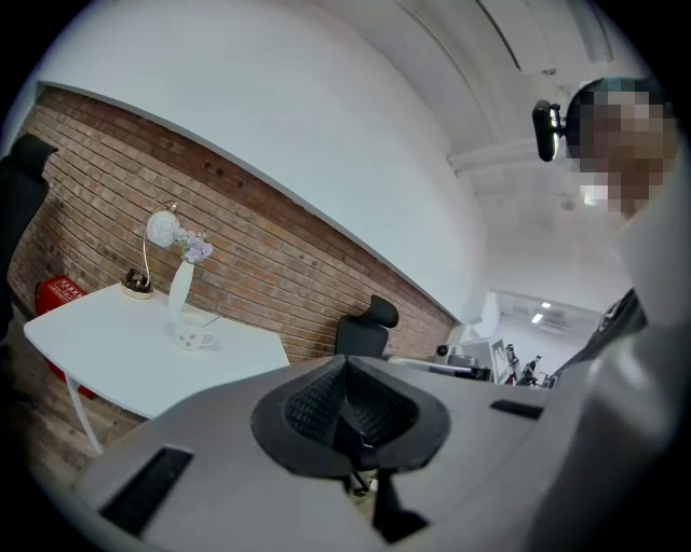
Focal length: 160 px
Q1. Can you tell how far point (444, 157) is from the camera?
A1. 129.4 cm

Q2. Tell me how far into the scene point (384, 236) sits, measured from the camera.
A2. 98.9 cm

Q3. what is distance of point (415, 142) to the camera
A3. 104.6 cm

